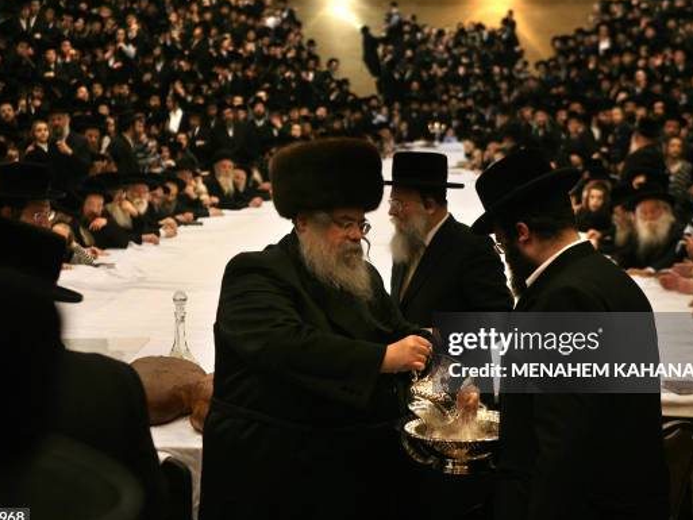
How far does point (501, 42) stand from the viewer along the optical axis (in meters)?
29.9

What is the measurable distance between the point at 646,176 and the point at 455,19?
2476 cm

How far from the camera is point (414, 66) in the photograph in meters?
28.6

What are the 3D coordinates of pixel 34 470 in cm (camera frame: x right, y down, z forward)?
(-39, 26, 129)

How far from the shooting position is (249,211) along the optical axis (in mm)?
14829

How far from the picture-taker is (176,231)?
11874 millimetres

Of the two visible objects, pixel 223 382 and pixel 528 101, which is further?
pixel 528 101

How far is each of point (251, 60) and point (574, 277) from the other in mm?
22988

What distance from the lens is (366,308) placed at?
2.95m

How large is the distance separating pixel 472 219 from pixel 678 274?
4.28 m

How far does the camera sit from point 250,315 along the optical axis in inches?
107

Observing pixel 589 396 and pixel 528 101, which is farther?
pixel 528 101

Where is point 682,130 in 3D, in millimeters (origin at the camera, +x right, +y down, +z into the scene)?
(4971, -1917, 15267)

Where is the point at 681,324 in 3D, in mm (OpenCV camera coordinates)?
(2153, 417, 6636)

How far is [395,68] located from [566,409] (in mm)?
27275

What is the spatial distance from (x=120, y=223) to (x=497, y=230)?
867 centimetres

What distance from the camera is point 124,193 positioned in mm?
11669

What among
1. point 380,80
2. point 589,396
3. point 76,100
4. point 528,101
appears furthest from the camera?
point 380,80

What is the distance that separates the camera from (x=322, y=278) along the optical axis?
9.45ft

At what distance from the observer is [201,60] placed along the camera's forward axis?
22.0 m

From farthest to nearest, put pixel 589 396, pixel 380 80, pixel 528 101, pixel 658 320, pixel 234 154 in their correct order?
pixel 380 80
pixel 528 101
pixel 234 154
pixel 658 320
pixel 589 396

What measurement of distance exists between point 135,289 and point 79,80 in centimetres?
841

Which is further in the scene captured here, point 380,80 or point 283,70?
point 380,80
